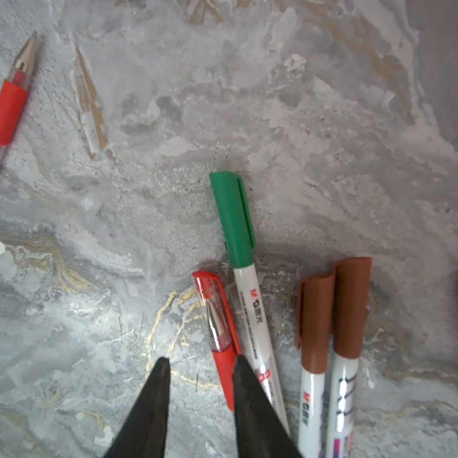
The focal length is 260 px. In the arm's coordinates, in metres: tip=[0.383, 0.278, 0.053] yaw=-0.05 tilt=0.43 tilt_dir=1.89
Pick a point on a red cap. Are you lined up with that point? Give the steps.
Red cap: pixel (215, 313)
Spot straight below the gripper: (208, 330)
Error right in the image ≈ 0.004 m
Error up in the image ≈ 0.008 m
Image right, in the arm's axes = (cos(yaw), sin(yaw)) = (cos(-0.05), sin(-0.05)) = (0.999, -0.050)
Image up, in the arm's axes = (-sin(yaw), cos(yaw)) = (0.050, 0.999)
Move = error right × image right + error up × image up = 0.004 × (0.999, -0.050) + 0.008 × (0.050, 0.999) = (0.004, 0.008) m
New position = tip + move = (0.383, 0.278) + (0.004, 0.008) = (0.387, 0.286) m
Length of the move = √(0.004² + 0.008²) = 0.009 m
Lined up (within 0.02 m)? 0.009 < 0.02, so yes
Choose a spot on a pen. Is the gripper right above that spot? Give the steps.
Pen: pixel (223, 366)
Spot straight below the gripper: (208, 330)
Error right in the image ≈ 0.008 m
Error up in the image ≈ -0.016 m
Image right, in the arm's axes = (cos(yaw), sin(yaw)) = (cos(-0.05), sin(-0.05)) = (0.999, -0.050)
Image up, in the arm's axes = (-sin(yaw), cos(yaw)) = (0.050, 0.999)
Move = error right × image right + error up × image up = 0.008 × (0.999, -0.050) + (-0.016) × (0.050, 0.999) = (0.007, -0.016) m
New position = tip + move = (0.383, 0.278) + (0.007, -0.016) = (0.390, 0.262) m
Length of the move = √(0.007² + (-0.016)²) = 0.017 m
Lined up (within 0.02 m)? 0.017 < 0.02, so yes
